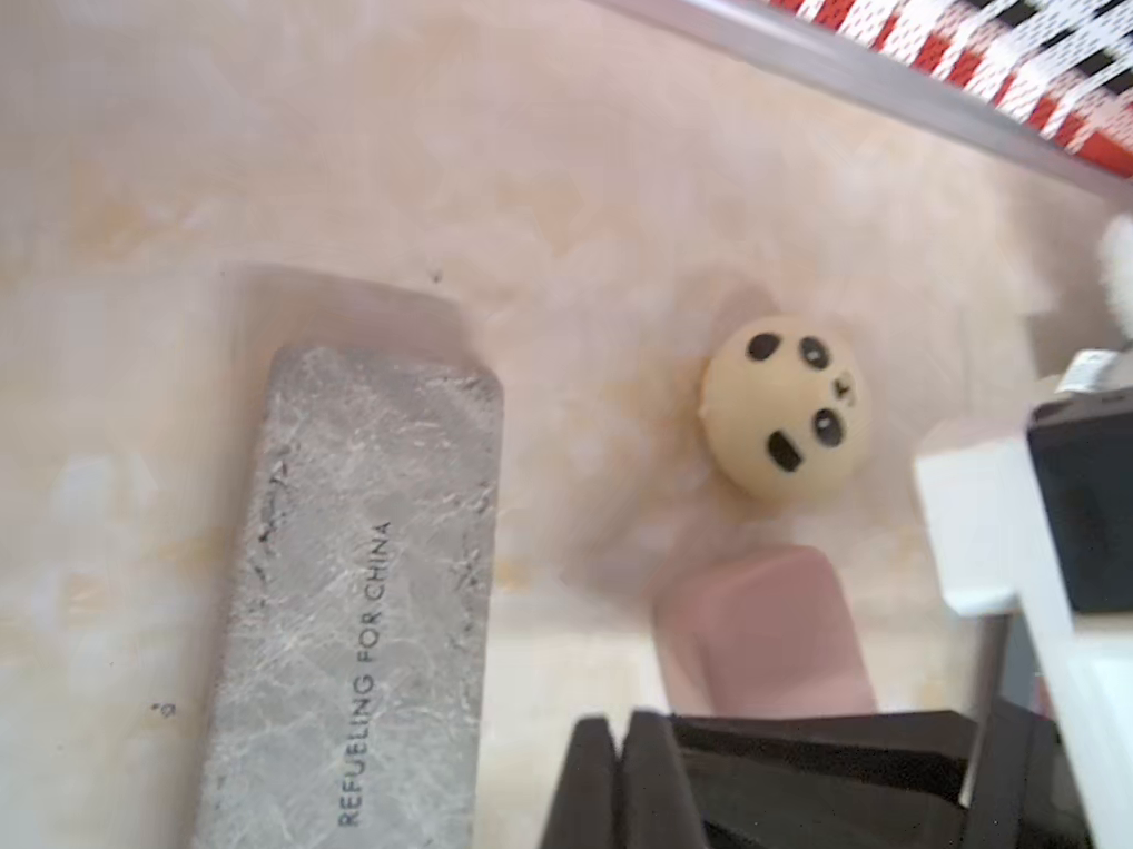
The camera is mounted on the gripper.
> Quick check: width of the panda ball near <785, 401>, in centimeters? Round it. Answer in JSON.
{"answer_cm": 6}
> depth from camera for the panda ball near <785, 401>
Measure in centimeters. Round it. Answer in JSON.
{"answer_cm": 27}
